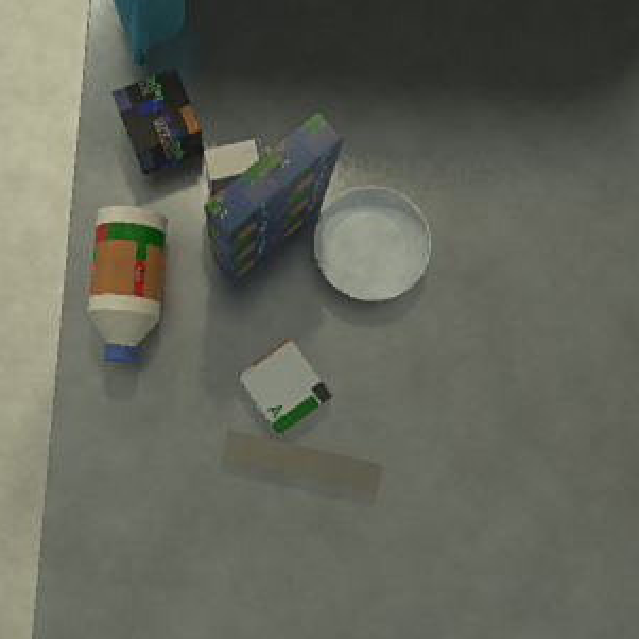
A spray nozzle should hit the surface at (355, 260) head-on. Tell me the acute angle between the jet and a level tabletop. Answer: 90°
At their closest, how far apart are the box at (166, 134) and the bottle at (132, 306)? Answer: 53 mm
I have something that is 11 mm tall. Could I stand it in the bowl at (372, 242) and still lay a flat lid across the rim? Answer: yes
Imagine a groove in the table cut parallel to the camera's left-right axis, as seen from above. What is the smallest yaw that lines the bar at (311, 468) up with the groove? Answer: 12°
